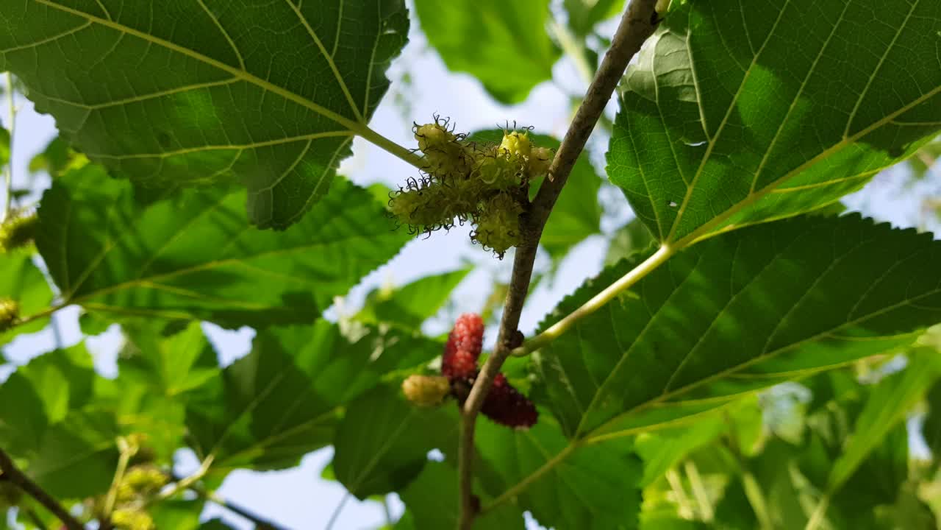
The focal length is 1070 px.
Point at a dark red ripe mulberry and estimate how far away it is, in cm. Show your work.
Pixel: (463, 346)
Edges: (452, 378), (474, 314)
Size in the image = √((474 - 452)² + (378 - 314)²) = 68 px
Actual size ≈ 1.9 cm
Distance from the camera = focal length × actual size / size in the image = 1070 × 1.9 / 68 = 29.9 cm
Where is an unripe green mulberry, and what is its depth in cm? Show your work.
Pixel: (499, 224)
Edges: (493, 251), (506, 193)
Size in the image = √((506 - 493)² + (251 - 193)²) = 59 px
Actual size ≈ 1.3 cm
Distance from the camera = focal length × actual size / size in the image = 1070 × 1.3 / 59 = 23.6 cm
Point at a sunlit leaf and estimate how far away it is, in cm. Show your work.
Pixel: (204, 252)
Edges: (37, 244), (392, 255)
Size in the image = √((392 - 37)² + (255 - 244)²) = 355 px
Actual size ≈ 11.3 cm
Distance from the camera = focal length × actual size / size in the image = 1070 × 11.3 / 355 = 34.1 cm
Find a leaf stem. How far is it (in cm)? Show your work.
Pixel: (598, 301)
Edges: (513, 354), (676, 248)
Size in the image = √((676 - 513)² + (354 - 248)²) = 194 px
Actual size ≈ 4.6 cm
Distance from the camera = focal length × actual size / size in the image = 1070 × 4.6 / 194 = 25.4 cm
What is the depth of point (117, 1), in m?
0.241
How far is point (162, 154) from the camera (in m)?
0.267
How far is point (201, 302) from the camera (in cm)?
34.9
